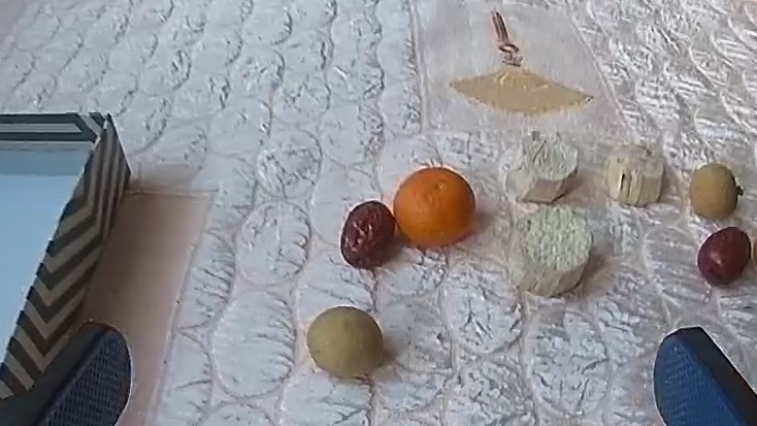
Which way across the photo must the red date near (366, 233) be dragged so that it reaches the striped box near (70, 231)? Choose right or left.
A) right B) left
B

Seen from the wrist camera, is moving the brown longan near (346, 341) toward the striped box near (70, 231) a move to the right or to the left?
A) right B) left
B

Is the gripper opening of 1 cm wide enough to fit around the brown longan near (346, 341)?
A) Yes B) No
B

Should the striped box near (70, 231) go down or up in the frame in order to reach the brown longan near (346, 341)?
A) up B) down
B

